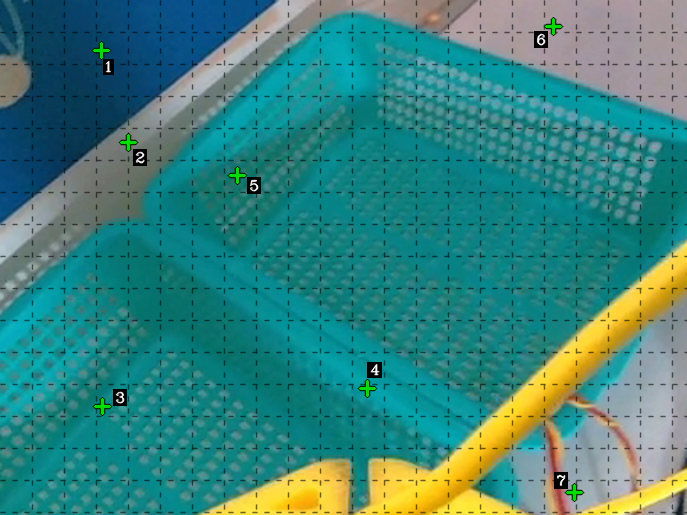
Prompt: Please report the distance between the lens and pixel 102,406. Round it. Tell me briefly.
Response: 56 cm.

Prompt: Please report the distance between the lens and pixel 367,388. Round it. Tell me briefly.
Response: 42 cm, roughly.

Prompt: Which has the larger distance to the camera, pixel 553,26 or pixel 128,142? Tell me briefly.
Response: Looks like pixel 553,26.

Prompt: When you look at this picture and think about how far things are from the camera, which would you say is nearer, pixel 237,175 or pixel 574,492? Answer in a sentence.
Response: Pixel 574,492 is closer to the camera.

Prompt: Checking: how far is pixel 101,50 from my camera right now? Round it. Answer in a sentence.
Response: The camera is 51 cm from pixel 101,50.

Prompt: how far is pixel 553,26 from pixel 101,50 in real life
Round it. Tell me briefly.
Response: Best guess: 45 cm.

